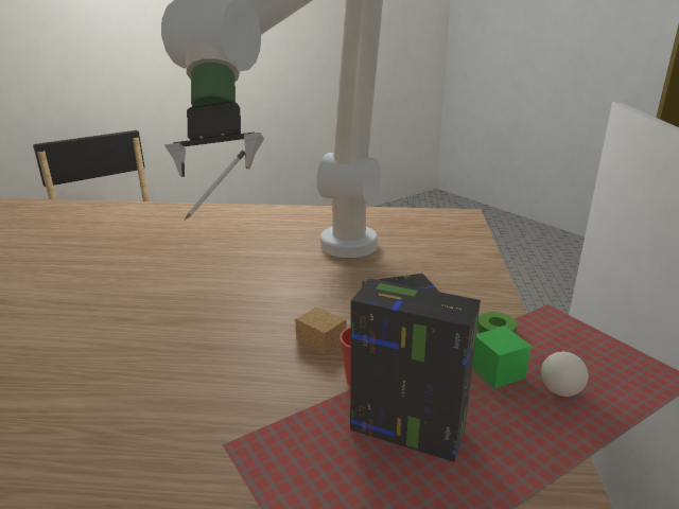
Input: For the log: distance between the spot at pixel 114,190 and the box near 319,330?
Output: Roughly 218.8 cm.
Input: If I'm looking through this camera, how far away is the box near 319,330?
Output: Roughly 91.7 cm.
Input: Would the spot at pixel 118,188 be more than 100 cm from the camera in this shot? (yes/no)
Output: Yes.
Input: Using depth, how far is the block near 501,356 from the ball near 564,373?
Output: Roughly 9.2 cm.
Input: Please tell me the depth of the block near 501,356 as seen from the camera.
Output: Roughly 81.8 cm.
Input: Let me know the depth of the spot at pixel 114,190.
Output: Roughly 274.1 cm.
